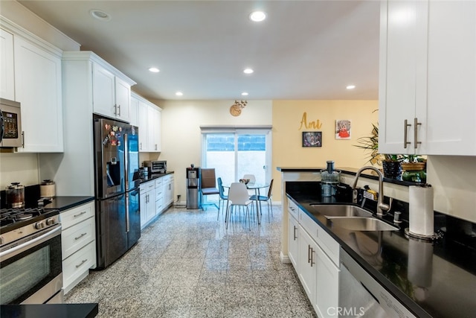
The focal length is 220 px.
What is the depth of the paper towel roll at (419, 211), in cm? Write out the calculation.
Edges: (421, 185), (421, 236)
Real size ≈ 27.8 cm
Size in the image = 236 - 185 = 51 px
Distance from the camera = focal length * real size / size in the image = 220 * 27.8 / 51 = 119.9 cm
